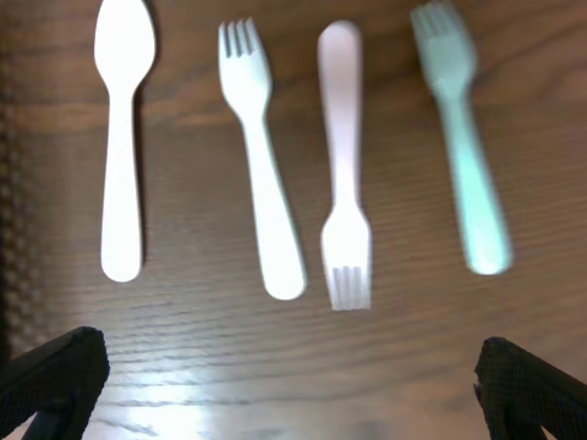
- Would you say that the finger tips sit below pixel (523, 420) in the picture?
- No.
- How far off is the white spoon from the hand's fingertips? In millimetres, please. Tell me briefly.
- roughly 203 millimetres
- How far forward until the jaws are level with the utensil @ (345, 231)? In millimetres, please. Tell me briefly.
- 130 millimetres ahead.
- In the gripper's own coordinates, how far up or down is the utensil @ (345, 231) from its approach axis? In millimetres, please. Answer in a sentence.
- It's 29 millimetres down in the gripper's frame.
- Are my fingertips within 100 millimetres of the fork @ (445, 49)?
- No.
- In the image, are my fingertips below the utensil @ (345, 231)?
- Yes.
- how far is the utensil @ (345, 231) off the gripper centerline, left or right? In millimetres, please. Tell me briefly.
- 31 millimetres right, more or less.
